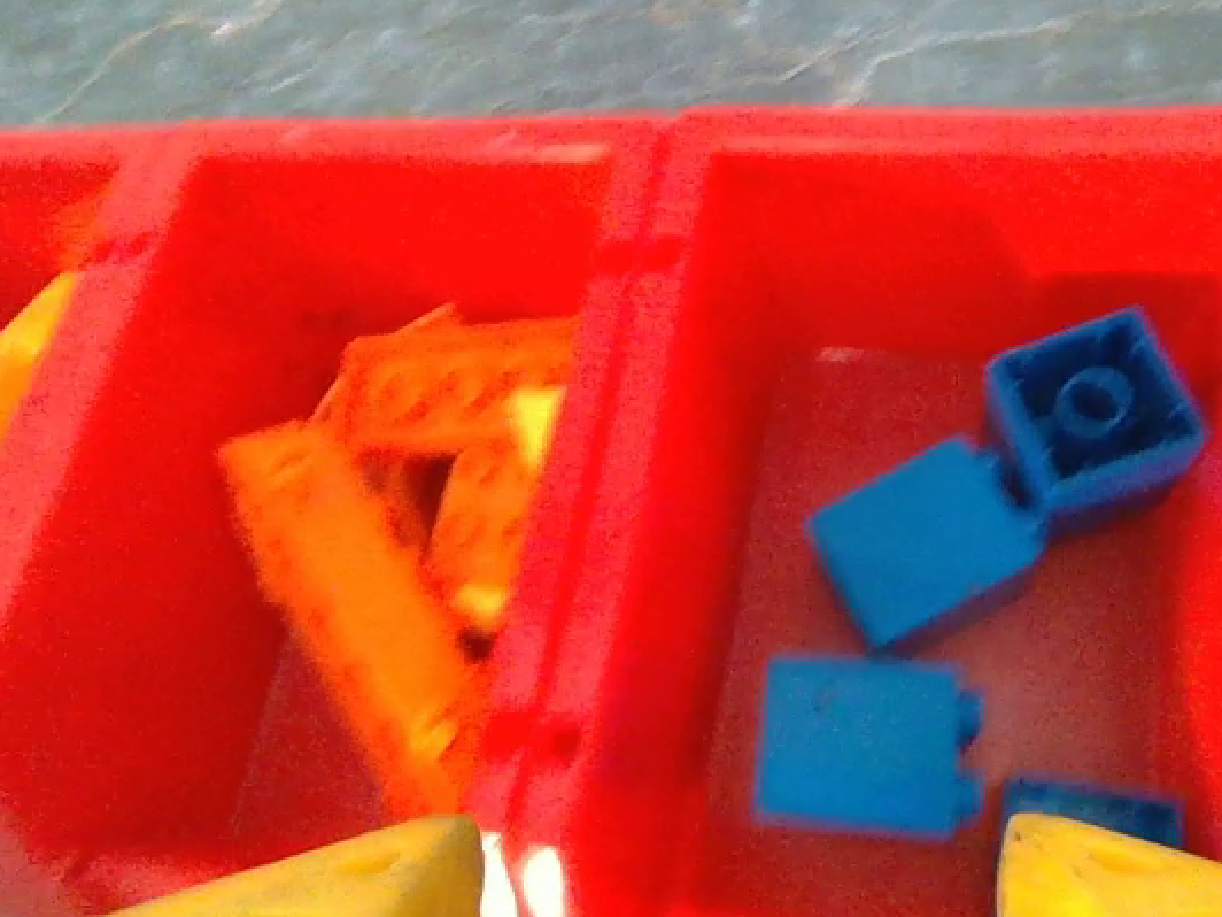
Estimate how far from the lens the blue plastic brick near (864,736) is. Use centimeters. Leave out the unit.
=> 17.4
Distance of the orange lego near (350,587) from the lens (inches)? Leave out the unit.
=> 7.7
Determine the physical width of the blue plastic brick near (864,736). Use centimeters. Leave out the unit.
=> 3.8
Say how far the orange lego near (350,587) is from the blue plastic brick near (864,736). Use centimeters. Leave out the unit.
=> 11.4
